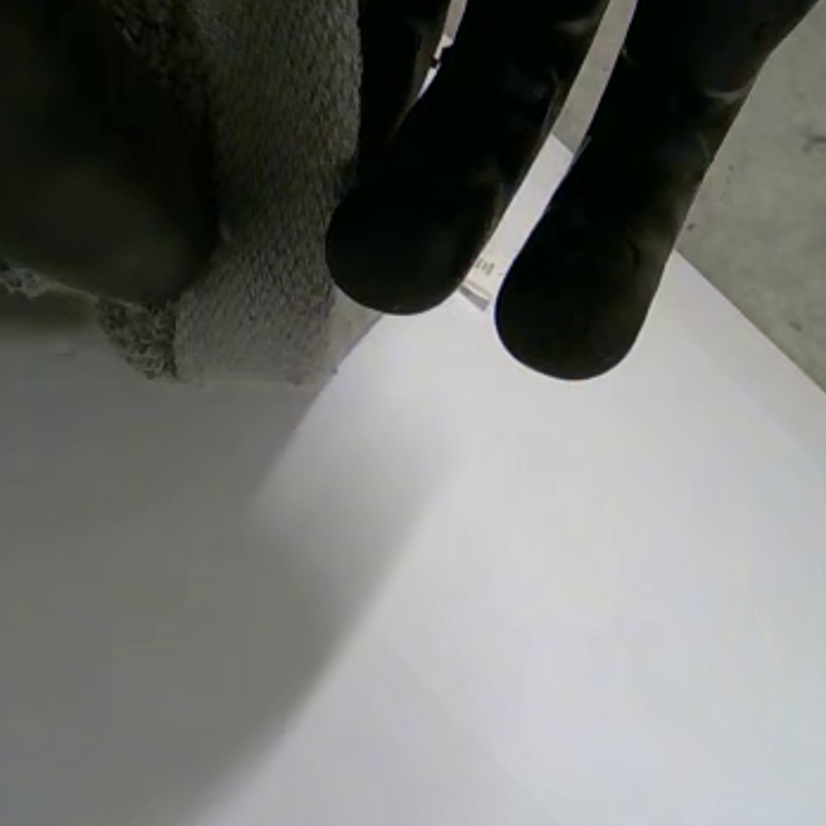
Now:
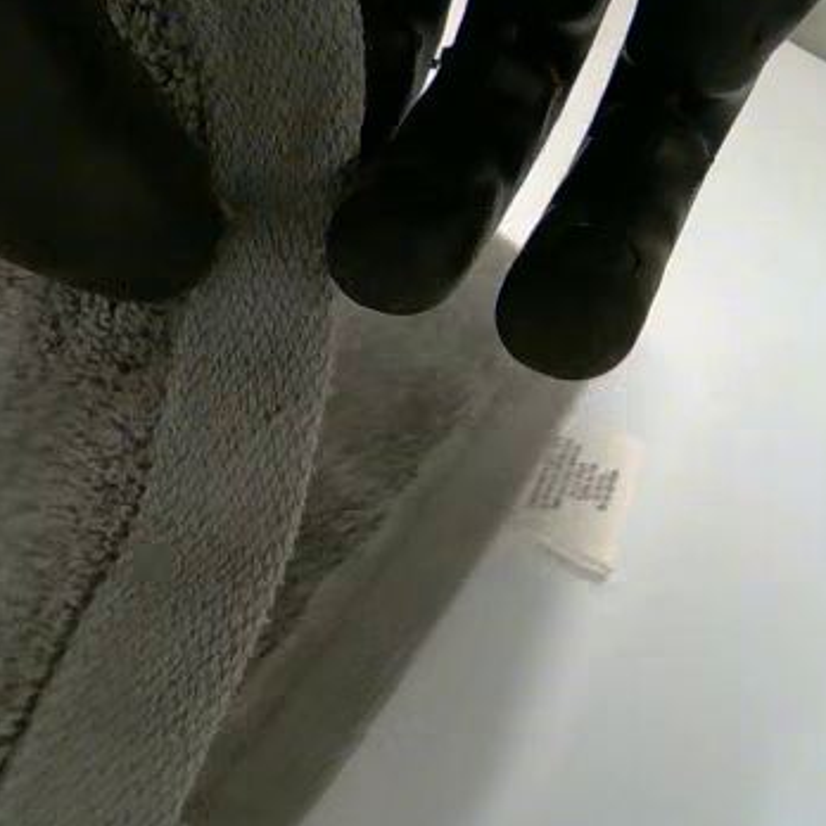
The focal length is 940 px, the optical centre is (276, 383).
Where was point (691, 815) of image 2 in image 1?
[558, 665]
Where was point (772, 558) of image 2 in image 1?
[601, 513]
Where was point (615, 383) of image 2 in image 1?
[493, 365]
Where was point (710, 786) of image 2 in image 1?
[569, 650]
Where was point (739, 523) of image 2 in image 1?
[579, 484]
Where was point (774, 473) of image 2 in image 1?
[600, 458]
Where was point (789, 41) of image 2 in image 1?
hidden
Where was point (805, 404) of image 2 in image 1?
[617, 418]
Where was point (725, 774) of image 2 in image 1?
[577, 644]
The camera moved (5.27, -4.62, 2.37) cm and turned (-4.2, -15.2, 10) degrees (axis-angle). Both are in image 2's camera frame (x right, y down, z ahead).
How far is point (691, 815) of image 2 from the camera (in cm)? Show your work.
Match in image 1: (558, 665)
Lens distortion: small
With the camera's turn undone = (558, 665) rotated by (4.2, 15.2, -10) degrees = (898, 541)
Shift in y = 541 - 815 = -274 px
Pixels from centre = 541 - 383 = 158 px
Depth = (focal length × move down - pixels from centre × move ahead) / shift = (940 × (-4.62) - 158 × 2.37) / (-274) = (-4342.8 - 374.46) / (-274) = -4717.26 / (-274) = 17.2 cm
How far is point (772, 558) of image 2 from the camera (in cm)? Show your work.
Match in image 1: (601, 513)
Lens distortion: small
With the camera's turn undone = (601, 513) rotated by (4.2, 15.2, -10) degrees = (927, 367)
Shift in y = 367 - 558 = -191 px
Pixels from centre = 367 - 383 = -16 px
Depth = (focal length × move down - pixels from centre × move ahead) / shift = (940 × (-4.62) - (-16) × 2.37) / (-191) = (-4342.8 - (-37.92)) / (-191) = -4304.88 / (-191) = 22.5 cm
